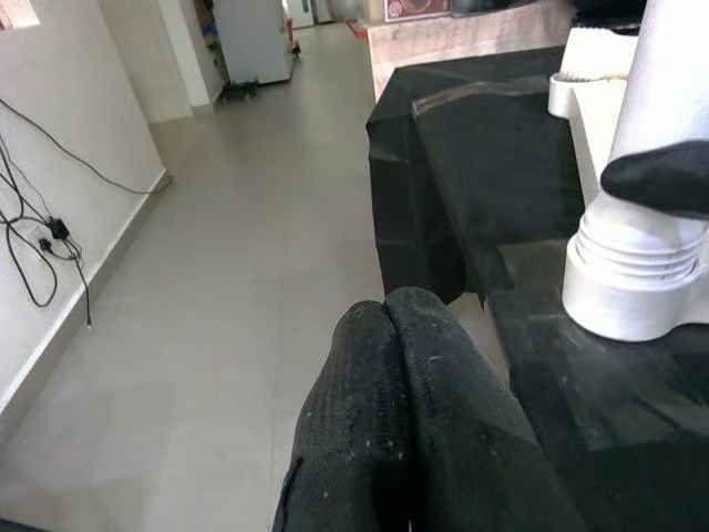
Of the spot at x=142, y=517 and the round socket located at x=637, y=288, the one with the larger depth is the spot at x=142, y=517.
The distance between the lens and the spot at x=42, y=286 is 119 cm.
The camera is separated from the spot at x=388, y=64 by 115 cm.
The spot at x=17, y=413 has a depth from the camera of 105 cm.
